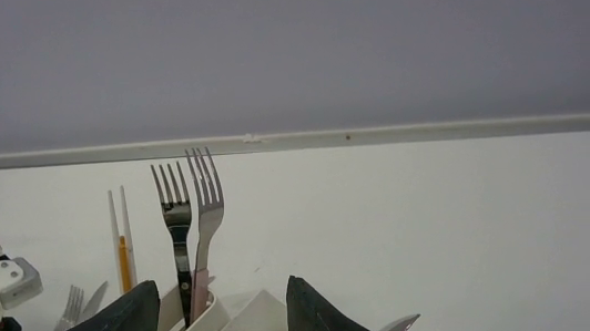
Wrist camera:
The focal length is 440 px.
| the fork located at (174, 204) left/right from fingers | Left by 4.4 cm |
| jaw tips to the fork located at (174, 204) forward along the gripper's pointing direction | 16.1 cm |
